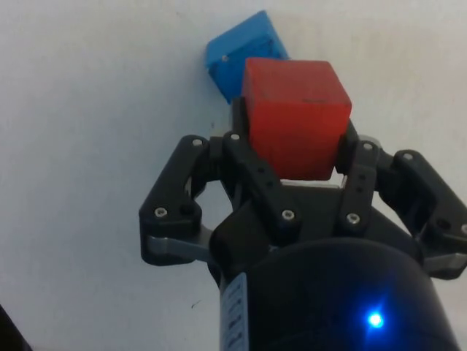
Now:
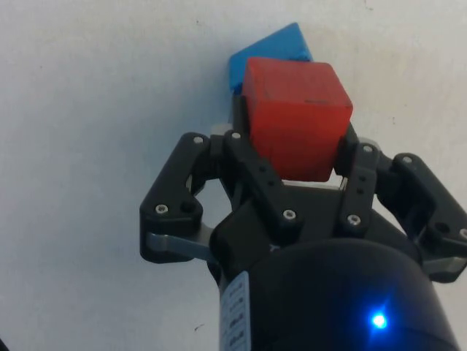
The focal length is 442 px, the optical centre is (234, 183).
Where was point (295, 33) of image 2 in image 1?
[264, 20]
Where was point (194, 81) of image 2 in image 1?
[177, 68]
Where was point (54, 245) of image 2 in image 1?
[59, 229]
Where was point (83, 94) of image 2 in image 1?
[79, 85]
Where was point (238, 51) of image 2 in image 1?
[215, 39]
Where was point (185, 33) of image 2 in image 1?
[167, 24]
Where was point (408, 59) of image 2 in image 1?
[367, 39]
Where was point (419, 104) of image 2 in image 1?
[382, 81]
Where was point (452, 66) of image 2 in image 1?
[409, 44]
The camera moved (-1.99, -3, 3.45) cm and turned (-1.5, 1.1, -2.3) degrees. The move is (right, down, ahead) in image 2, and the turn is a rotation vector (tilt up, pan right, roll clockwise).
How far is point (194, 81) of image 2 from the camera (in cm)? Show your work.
Match in image 1: (177, 68)
Lens distortion: small
With the camera's turn undone = (177, 68) rotated by (1.5, -1.1, 2.3) degrees = (173, 53)
Parallax in y = 53 - 81 = -28 px
Pixels from centre = 53 - 183 = -130 px
Depth = (focal length × move down - pixels from centre × move ahead) / parallax = (442 × (-3) - (-130) × 3.45) / (-28) = (-1326 - (-448.5)) / (-28) = -877.5 / (-28) = 31.3 cm
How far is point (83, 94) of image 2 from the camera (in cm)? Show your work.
Match in image 1: (79, 85)
Lens distortion: small
With the camera's turn undone = (79, 85) rotated by (1.5, -1.1, 2.3) degrees = (73, 66)
Parallax in y = 66 - 94 = -28 px
Pixels from centre = 66 - 183 = -117 px
Depth = (focal length × move down - pixels from centre × move ahead) / parallax = (442 × (-3) - (-117) × 3.45) / (-28) = (-1326 - (-403.65)) / (-28) = -922.35 / (-28) = 32.9 cm
